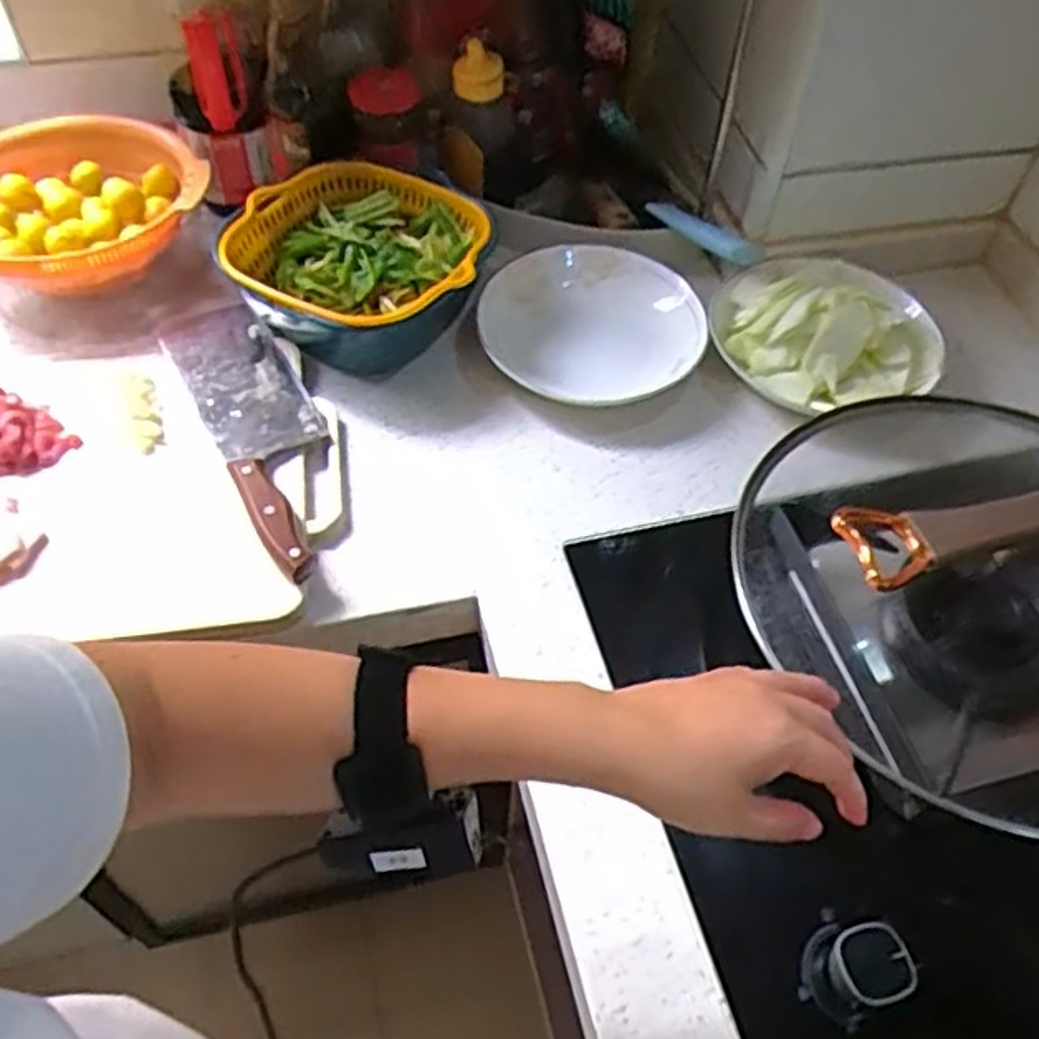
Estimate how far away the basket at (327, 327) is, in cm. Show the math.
Opposite edges: (244, 203), (462, 311)
Real span ≈ 21.4 cm
Apparent span = √((462 - 244)² + (311 - 203)²) = 243 px
Focal length ≈ 950 px
Distance = focal length · real span / apparent span = 950 · 21.4 / 243 = 83.7 cm
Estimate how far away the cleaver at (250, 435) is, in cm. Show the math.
Opposite edges: (185, 321), (310, 569)
Real span ≈ 22.0 cm
Apparent span = √((310 - 185)² + (569 - 321)²) = 278 px
Distance = focal length · real span / apparent span = 950 · 22.0 / 278 = 75.2 cm
